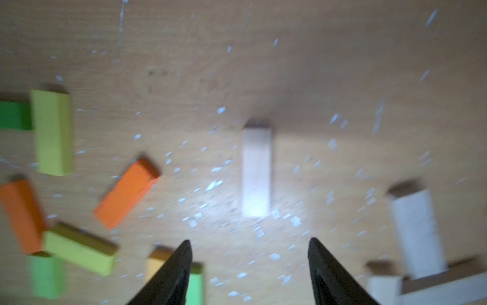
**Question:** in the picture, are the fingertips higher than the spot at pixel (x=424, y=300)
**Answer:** Yes.

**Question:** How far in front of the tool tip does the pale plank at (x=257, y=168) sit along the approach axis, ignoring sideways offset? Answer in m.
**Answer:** 0.094 m more.

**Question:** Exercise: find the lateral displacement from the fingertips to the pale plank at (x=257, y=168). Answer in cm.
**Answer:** Probably 1.1 cm right.

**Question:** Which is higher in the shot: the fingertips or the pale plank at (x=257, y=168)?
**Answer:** In the shot, the pale plank at (x=257, y=168) appears higher than the fingertips.

